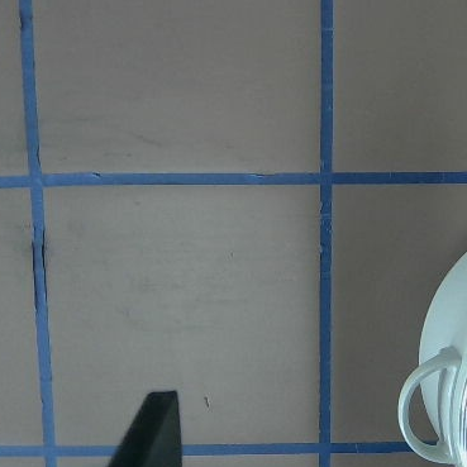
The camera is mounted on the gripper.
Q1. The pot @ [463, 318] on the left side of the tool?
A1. No

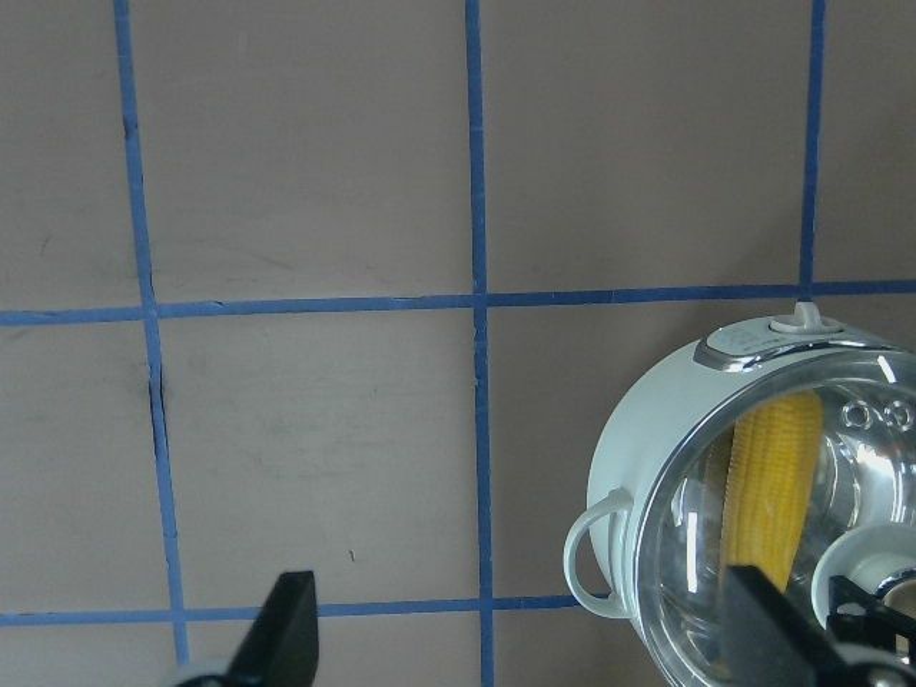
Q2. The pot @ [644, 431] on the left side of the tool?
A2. No

